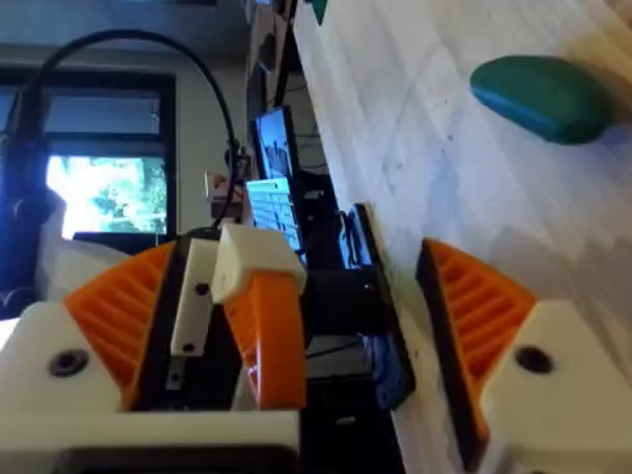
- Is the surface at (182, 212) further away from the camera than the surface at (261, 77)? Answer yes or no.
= yes
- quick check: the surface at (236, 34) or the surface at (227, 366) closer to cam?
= surface at (227, 366)
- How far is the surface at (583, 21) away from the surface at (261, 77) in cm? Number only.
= 147.5
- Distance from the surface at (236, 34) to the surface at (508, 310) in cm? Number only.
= 324.3
